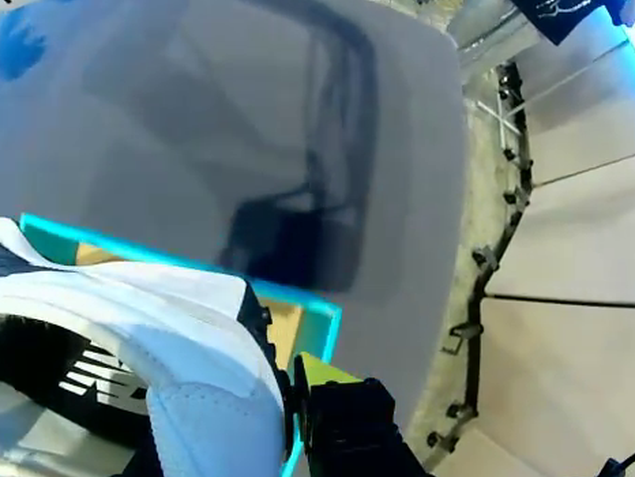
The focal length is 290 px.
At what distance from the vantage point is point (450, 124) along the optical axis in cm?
48.8

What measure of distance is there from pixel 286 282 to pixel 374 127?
0.938 feet

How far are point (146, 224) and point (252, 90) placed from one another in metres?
0.267

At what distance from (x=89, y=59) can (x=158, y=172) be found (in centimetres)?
33.9

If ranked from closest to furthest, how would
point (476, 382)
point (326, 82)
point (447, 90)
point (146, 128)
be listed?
1. point (146, 128)
2. point (326, 82)
3. point (447, 90)
4. point (476, 382)

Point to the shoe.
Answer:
[98, 320]

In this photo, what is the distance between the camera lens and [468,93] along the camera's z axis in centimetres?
147.6

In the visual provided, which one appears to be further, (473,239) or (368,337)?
(473,239)

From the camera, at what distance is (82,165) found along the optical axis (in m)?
0.340

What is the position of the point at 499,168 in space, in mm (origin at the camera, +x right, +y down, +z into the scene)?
(1121, -420, 1465)

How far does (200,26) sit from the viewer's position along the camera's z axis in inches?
15.98

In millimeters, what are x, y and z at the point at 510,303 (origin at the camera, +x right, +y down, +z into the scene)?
(845, 266, 1021)

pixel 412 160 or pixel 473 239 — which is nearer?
pixel 412 160

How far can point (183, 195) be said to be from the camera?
374 mm

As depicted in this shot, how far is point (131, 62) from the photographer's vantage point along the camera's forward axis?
1.221ft

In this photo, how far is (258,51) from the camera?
1.386ft

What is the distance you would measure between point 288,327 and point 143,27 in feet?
2.045

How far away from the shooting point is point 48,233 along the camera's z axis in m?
0.247
